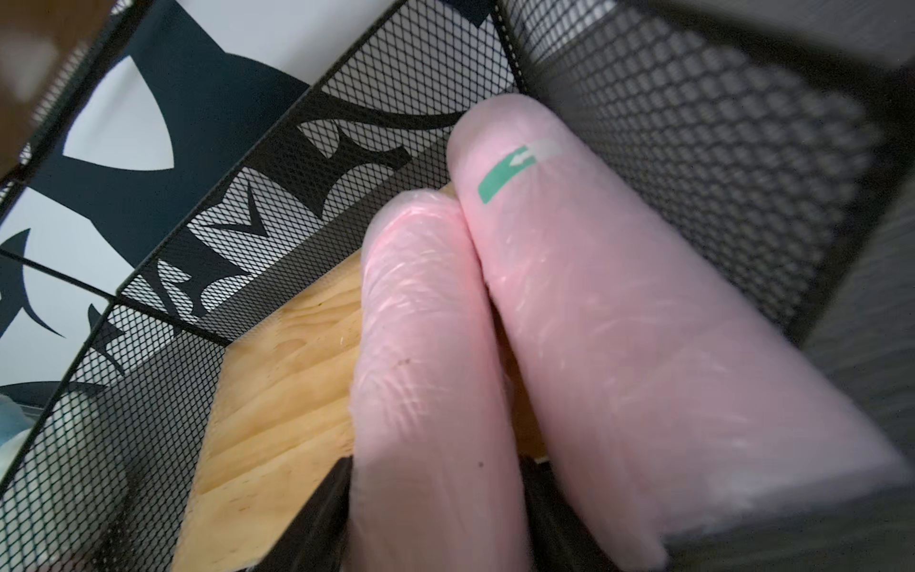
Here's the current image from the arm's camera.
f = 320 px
Can you tell me how I should move the hand, sideways, vertically and forward or back, to get to the pink roll @ (431, 347) (inches)? Use a full sentence.
To touch the pink roll @ (431, 347), the robot must shift its gripper 0.1 inches to the left, 1.5 inches up and 0.3 inches forward.
